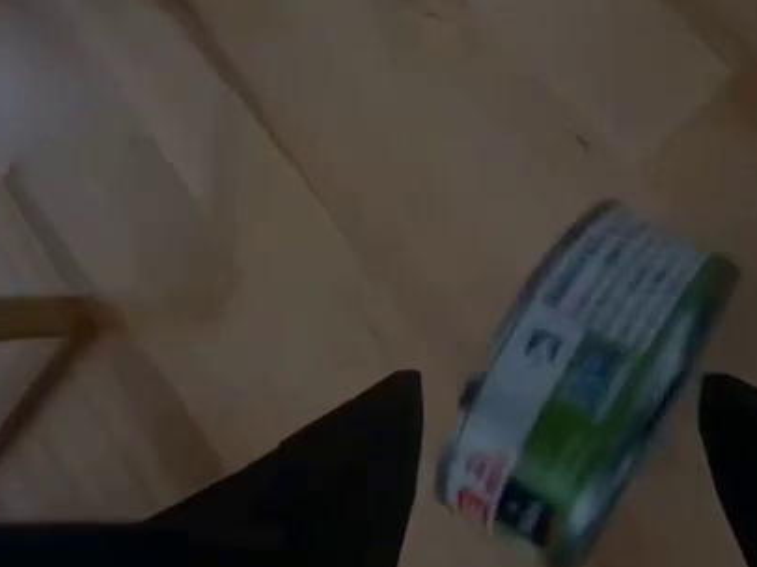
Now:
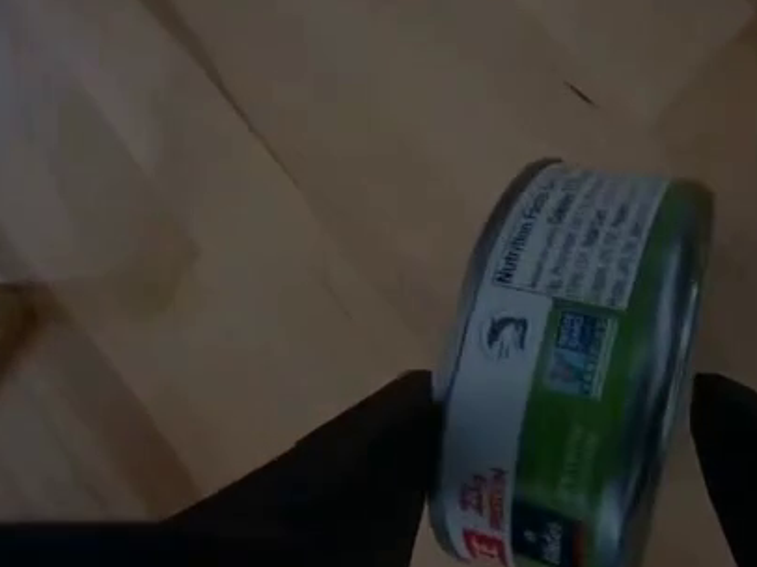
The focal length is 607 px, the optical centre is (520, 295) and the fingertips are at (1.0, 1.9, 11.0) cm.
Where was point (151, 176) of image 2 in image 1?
[203, 206]
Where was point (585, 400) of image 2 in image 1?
[590, 415]
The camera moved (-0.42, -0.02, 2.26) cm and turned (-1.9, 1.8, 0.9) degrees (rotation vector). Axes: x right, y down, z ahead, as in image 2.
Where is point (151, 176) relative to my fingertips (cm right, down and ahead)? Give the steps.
In image 1: (203, 206)
Lens distortion: small
With the camera's turn undone = (203, 206) rotated by (1.9, -1.8, -0.9) degrees = (175, 189)
Parallax in x = 175 - 151 = 24 px
Pixels from centre = 175 - 520 = -345 px
Depth = (focal length * move right - pixels from centre * move ahead) / parallax = (607 * (-0.42) - (-345) * 2.26) / 24 = (-254.94 - (-779.7)) / 24 = 524.76 / 24 = 21.9 cm
Right of the camera ≈ -13.5 cm
Down from the camera ≈ -4.3 cm
Offset = (right, down, depth) - fingertips = (-13.5, -4.3, 21.9) - (1.0, 1.9, 11.0) = (-14.5, -6.2, 10.9) cm
Is that point where the fingertips would close? no
